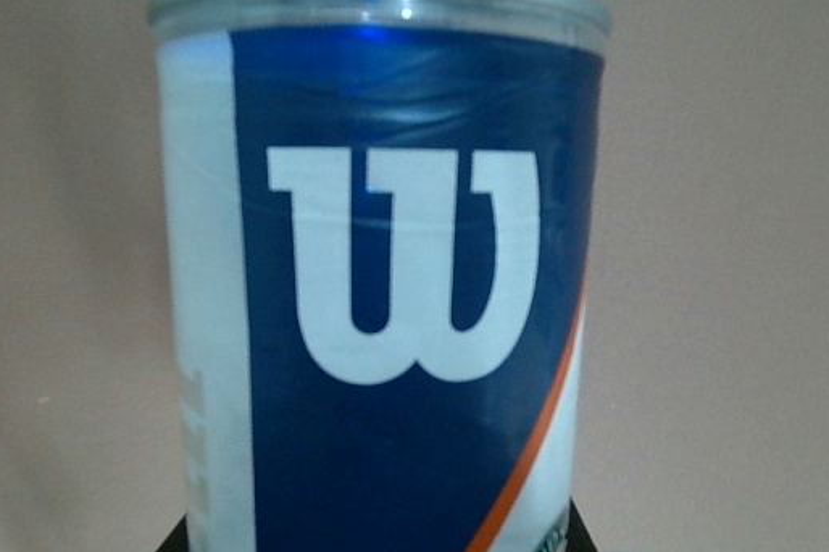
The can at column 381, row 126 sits 4.5 inches from the gripper's fingertips.
